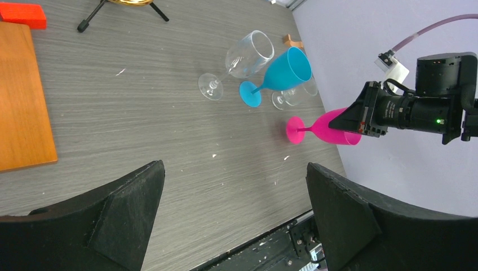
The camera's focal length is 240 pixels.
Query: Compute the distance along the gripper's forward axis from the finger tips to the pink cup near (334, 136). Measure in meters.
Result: 0.263m
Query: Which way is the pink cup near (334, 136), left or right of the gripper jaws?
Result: Right
